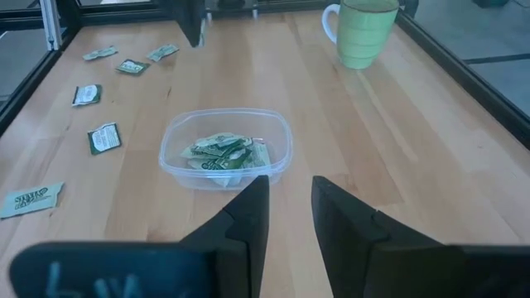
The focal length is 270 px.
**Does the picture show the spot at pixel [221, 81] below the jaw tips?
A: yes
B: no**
B: no

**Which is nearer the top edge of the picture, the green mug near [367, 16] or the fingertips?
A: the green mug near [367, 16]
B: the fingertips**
A: the green mug near [367, 16]

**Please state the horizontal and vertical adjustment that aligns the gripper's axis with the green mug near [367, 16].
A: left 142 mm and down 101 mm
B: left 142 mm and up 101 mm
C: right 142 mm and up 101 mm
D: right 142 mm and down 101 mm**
C: right 142 mm and up 101 mm

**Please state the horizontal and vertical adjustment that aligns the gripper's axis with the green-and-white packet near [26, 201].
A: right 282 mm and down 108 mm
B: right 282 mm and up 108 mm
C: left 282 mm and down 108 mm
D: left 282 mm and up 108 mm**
C: left 282 mm and down 108 mm

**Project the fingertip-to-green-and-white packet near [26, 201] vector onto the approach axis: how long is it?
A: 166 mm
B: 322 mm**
A: 166 mm

